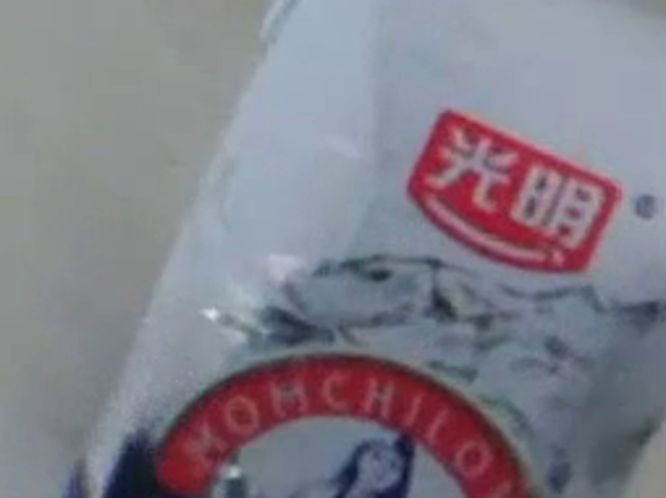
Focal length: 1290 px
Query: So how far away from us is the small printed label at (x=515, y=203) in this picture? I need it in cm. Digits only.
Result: 11
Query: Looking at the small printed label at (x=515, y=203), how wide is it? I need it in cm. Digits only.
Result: 1
